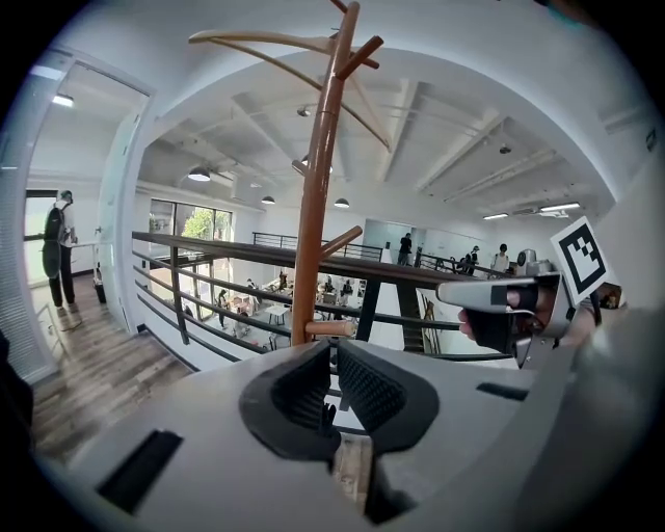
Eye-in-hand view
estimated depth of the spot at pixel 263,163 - 13.5ft
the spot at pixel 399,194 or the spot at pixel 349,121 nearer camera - the spot at pixel 349,121
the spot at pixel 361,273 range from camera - 2.0ft
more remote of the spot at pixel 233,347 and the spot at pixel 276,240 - the spot at pixel 276,240
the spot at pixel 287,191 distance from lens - 18.1ft
